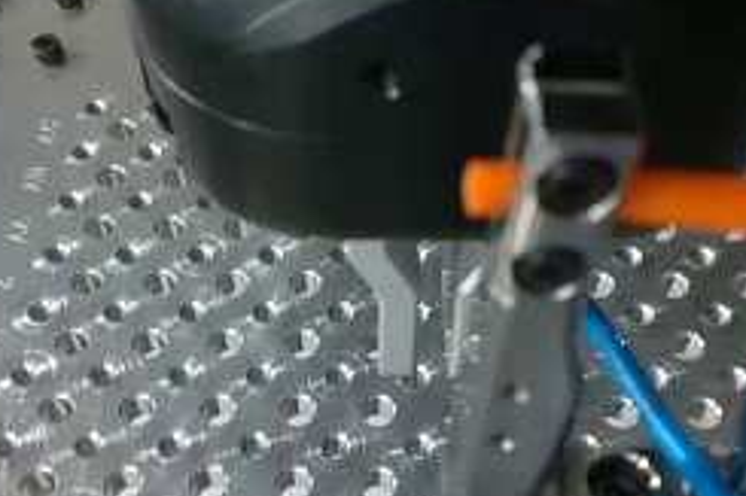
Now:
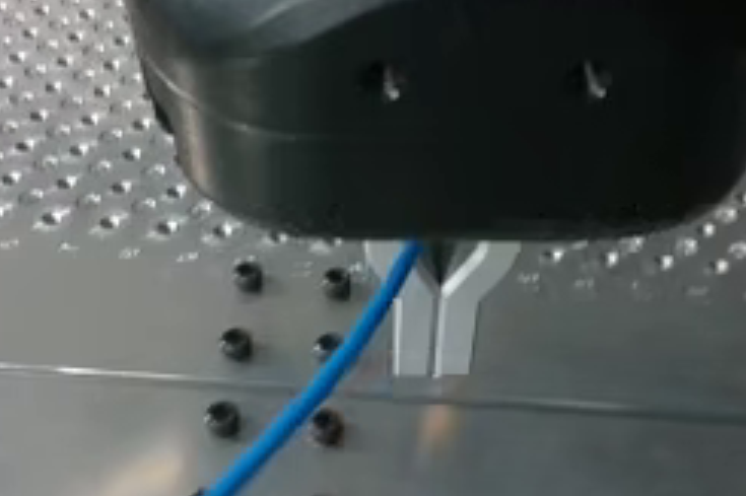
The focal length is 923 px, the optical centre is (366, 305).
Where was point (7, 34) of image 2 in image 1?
out of view
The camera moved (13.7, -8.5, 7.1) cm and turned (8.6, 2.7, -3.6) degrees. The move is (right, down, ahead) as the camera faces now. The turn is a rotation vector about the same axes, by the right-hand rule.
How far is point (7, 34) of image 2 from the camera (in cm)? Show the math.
Same point in image 1: out of view, so can't triangulate
Depth ≈ 40.9 cm
